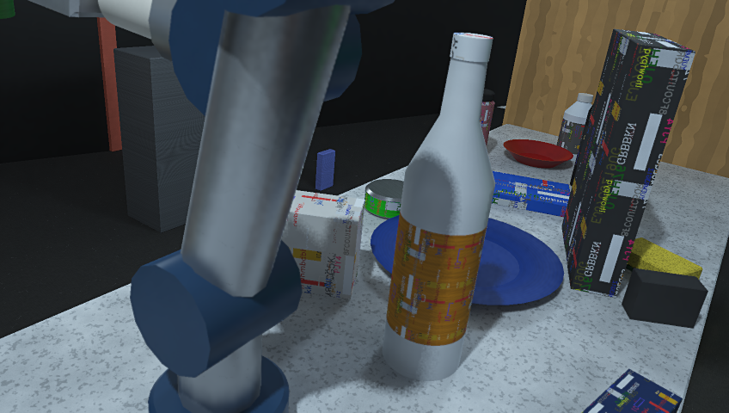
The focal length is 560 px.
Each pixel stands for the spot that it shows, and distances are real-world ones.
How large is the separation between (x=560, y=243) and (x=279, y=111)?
0.616 metres

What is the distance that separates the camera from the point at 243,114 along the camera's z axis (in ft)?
0.946

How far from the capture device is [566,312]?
63.7cm

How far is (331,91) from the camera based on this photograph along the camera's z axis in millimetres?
361

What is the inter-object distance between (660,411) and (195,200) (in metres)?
0.392

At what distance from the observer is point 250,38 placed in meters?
0.269

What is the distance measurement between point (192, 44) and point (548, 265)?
21.29 inches

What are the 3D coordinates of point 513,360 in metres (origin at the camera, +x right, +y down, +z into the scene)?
(0.147, 0.152, 0.548)

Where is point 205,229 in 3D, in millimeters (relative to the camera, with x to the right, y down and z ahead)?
(-95, 14, 332)

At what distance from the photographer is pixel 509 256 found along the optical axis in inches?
29.17

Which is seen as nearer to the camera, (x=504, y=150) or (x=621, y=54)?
(x=621, y=54)

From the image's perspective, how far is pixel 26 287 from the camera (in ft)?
6.642

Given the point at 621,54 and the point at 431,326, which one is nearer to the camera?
the point at 431,326

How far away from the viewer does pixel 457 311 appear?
1.592ft

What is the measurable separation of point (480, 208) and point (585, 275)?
0.298 m

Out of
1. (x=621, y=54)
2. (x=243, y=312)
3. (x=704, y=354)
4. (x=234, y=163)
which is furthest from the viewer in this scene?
(x=704, y=354)

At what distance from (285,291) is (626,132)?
0.422 metres

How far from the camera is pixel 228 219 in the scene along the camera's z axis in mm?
323

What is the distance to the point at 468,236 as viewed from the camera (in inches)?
17.86

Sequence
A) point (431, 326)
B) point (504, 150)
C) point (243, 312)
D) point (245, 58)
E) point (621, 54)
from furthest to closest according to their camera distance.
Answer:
point (504, 150), point (621, 54), point (431, 326), point (243, 312), point (245, 58)

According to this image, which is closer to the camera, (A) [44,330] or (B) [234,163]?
(B) [234,163]

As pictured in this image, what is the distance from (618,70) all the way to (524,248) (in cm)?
25.2

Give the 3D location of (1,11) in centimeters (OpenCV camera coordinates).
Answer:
(-30.9, -16.6, 47.4)
